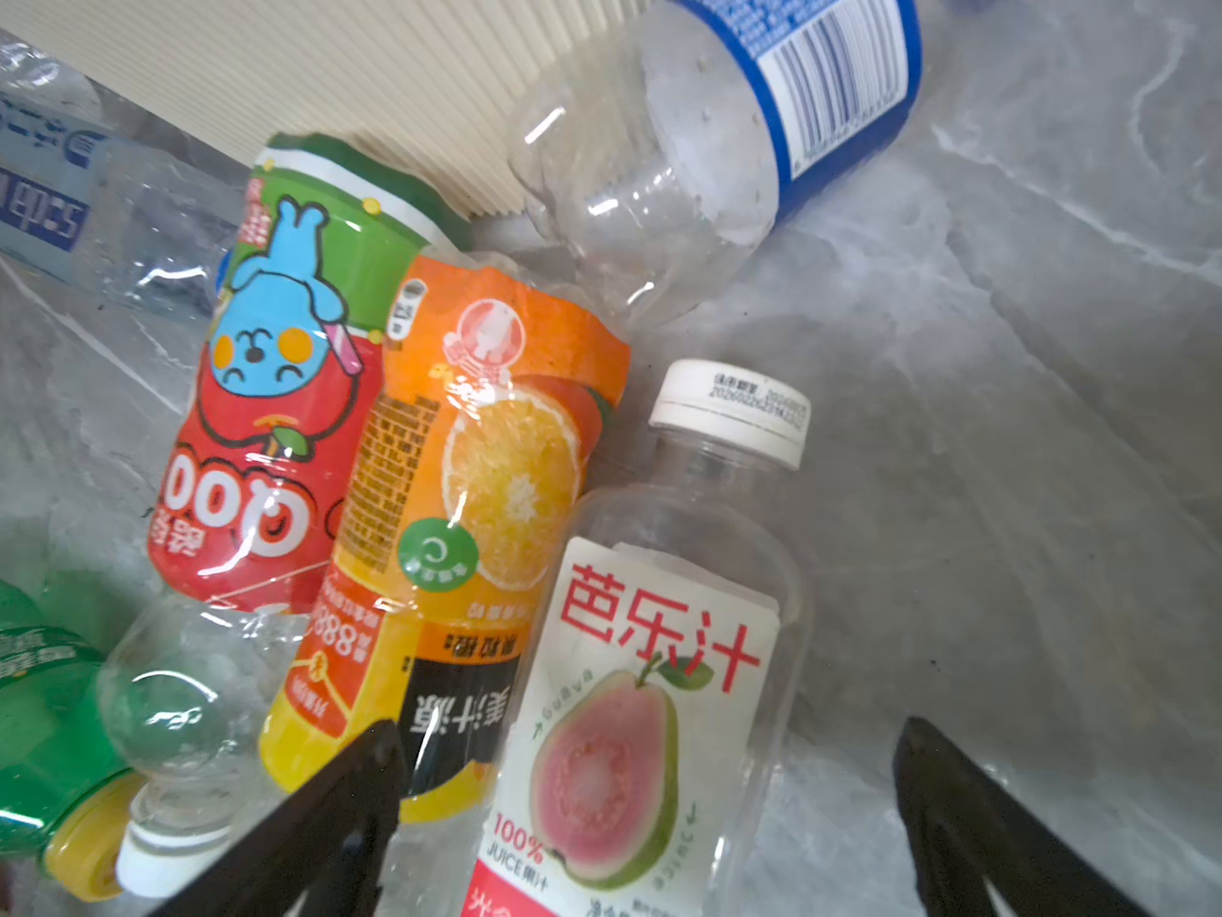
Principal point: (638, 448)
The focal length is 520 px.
1. Locate the green bottle in 3D relative to the camera. Output x, y, z in mm, where the axes are x right, y down, z forward.
(-190, 97, 164)
